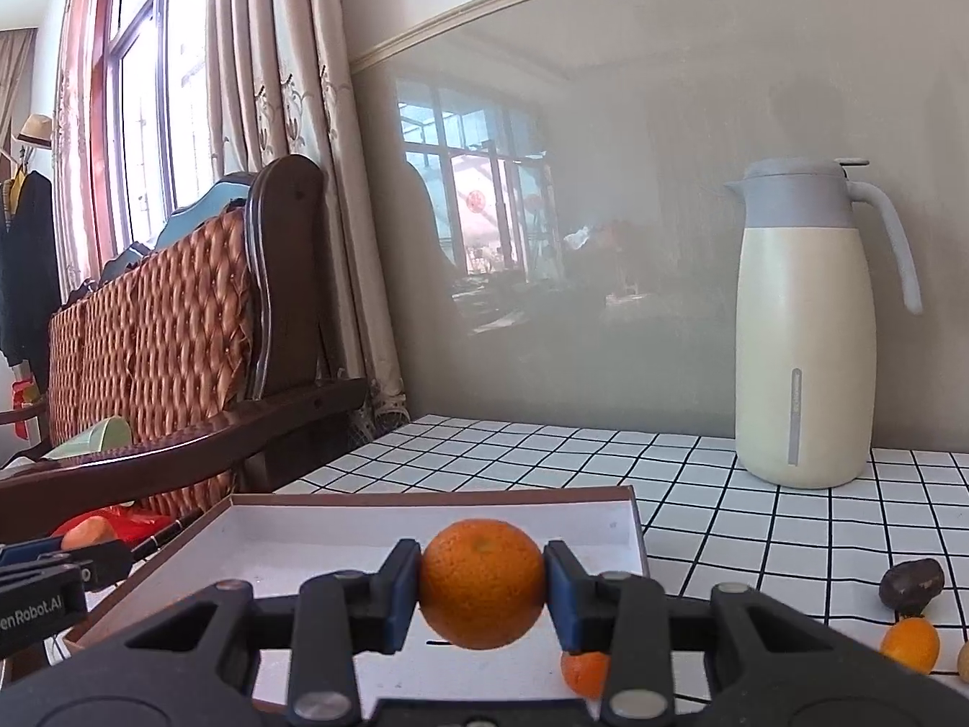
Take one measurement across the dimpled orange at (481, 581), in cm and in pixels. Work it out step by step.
Actual span ≈ 3.2 cm
Opposite edges: (481, 518), (481, 650)
Span in pixels = 650 - 518 = 132 px
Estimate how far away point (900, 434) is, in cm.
42.7
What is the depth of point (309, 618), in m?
0.077
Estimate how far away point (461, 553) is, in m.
0.120
